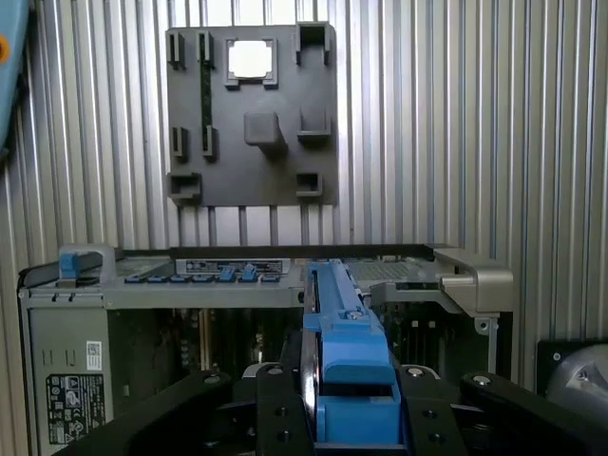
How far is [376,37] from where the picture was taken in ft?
1.50

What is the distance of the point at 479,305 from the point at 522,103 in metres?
0.30

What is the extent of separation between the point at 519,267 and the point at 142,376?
460mm

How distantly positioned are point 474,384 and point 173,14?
0.51 m

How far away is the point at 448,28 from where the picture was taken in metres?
0.46

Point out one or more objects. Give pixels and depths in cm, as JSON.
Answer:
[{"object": "grey fixture plate", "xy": [250, 115], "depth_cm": 32.4}]

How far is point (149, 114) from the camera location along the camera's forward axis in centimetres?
46.3

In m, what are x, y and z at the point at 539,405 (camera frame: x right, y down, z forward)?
(0.062, 0.045, 0.098)

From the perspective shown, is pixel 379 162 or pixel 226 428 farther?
pixel 379 162

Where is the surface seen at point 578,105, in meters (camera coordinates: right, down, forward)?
(0.341, -0.158, 0.462)

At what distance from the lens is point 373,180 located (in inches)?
18.37

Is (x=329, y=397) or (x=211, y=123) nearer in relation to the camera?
(x=329, y=397)

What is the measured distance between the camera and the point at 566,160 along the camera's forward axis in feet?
1.52

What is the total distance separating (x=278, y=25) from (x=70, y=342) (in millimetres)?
406

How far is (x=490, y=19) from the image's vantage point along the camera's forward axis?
0.46m

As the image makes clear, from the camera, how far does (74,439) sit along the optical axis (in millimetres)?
325

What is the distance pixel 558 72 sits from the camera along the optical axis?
46.3 cm
